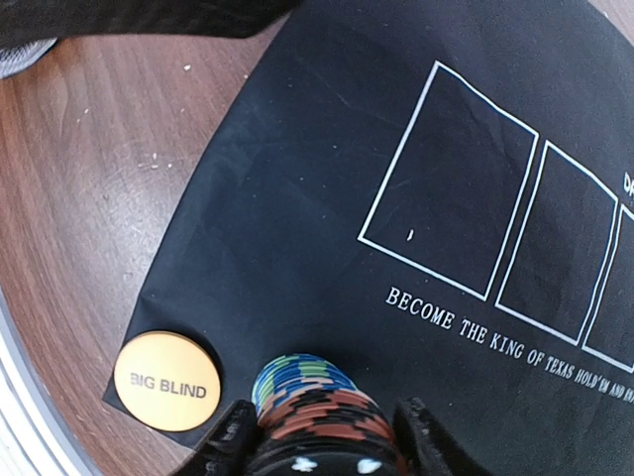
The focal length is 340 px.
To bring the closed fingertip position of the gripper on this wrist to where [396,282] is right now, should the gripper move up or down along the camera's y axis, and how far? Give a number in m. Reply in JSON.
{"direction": "up", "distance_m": 0.034}

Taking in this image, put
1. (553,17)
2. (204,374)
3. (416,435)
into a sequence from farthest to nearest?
(553,17) > (204,374) > (416,435)

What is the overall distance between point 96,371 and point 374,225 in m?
0.157

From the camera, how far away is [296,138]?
139mm

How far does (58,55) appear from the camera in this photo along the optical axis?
0.142 metres

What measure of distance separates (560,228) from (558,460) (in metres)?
0.149

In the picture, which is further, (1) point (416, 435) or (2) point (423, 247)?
(2) point (423, 247)

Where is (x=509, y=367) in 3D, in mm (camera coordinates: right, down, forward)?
(97, 68, 146)

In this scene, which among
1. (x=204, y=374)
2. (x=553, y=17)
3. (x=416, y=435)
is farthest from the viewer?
(x=553, y=17)

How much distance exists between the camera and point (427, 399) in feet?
0.467

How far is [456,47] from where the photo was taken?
0.147 meters

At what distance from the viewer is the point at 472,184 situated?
0.148 m

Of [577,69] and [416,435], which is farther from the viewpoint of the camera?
[577,69]

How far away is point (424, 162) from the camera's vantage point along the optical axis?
0.145 meters

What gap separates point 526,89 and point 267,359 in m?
0.193

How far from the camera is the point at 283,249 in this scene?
0.140 m

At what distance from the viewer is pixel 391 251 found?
14.4 centimetres

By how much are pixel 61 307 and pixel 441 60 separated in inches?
9.14

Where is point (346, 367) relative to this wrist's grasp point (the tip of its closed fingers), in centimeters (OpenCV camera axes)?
(0.9, 0.4, 5.0)

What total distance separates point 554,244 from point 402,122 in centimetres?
10.4

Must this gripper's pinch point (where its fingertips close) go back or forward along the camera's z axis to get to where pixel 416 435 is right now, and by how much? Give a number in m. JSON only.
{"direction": "back", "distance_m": 0.024}

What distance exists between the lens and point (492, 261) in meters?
0.148

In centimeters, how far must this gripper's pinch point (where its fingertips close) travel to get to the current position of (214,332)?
6.6

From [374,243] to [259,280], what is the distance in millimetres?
52

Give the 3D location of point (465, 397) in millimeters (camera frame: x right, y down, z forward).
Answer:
(71, 80, 143)

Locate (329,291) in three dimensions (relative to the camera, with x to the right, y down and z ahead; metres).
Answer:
(0.003, 0.024, 0.141)
